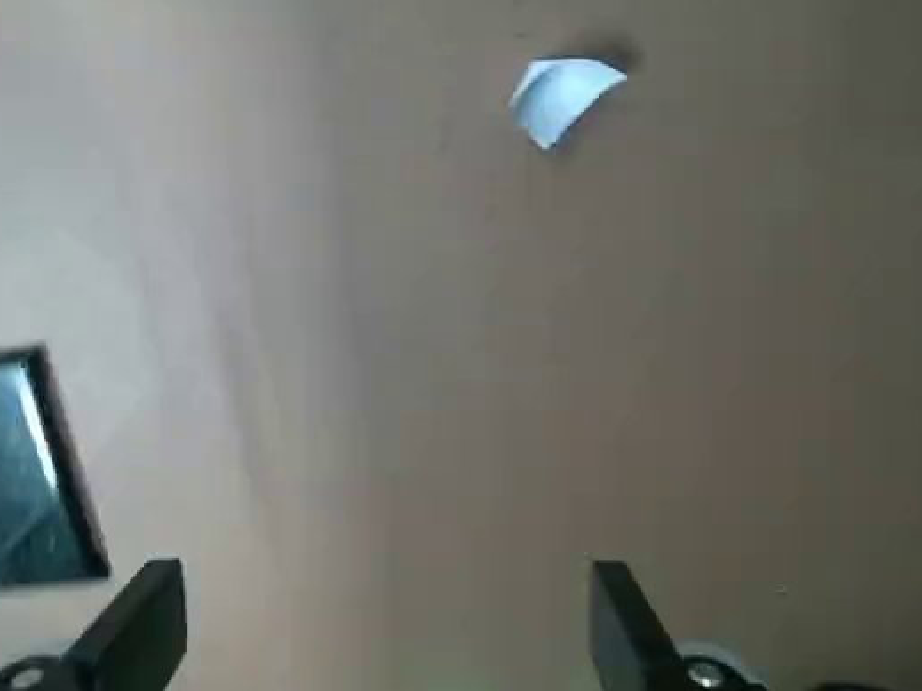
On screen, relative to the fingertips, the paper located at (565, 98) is higher.
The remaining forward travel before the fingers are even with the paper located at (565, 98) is 32 cm.
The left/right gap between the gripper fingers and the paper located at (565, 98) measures 10 cm right.
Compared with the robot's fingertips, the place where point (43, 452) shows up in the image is higher.
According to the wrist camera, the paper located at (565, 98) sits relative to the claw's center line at 17 cm up.
